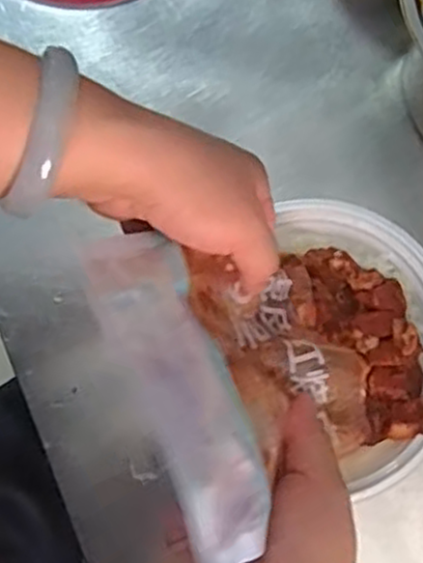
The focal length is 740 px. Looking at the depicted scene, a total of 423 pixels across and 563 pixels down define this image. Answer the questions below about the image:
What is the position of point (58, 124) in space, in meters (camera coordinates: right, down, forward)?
(-0.055, -0.058, 0.276)

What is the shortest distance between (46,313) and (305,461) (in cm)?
22.3

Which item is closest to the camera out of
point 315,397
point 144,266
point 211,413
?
point 211,413

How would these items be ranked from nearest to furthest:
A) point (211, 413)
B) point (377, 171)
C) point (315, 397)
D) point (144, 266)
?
point (211, 413) → point (144, 266) → point (315, 397) → point (377, 171)

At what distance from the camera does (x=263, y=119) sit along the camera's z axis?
509 millimetres

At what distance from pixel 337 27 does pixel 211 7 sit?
0.306 feet

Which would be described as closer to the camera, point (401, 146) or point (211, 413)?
point (211, 413)

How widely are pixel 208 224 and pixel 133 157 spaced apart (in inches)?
1.80

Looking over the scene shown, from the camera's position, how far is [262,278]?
13.60 inches

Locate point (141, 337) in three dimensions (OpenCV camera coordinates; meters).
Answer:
(-0.026, 0.021, 0.296)

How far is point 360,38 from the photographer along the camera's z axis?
1.712ft

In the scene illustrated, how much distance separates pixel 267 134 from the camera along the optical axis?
1.664 ft

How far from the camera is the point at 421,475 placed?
0.456m

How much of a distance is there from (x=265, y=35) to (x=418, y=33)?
149 millimetres

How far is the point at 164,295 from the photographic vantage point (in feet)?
0.995

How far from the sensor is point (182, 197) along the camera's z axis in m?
0.306

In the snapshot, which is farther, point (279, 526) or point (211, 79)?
point (211, 79)

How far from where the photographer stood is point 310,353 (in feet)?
1.199

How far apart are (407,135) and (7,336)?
29.8 centimetres

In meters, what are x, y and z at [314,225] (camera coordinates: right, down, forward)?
(0.062, -0.034, 0.439)

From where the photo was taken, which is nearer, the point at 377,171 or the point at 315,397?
the point at 315,397

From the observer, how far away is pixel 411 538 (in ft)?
1.477

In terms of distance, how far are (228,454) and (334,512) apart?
6.8 cm
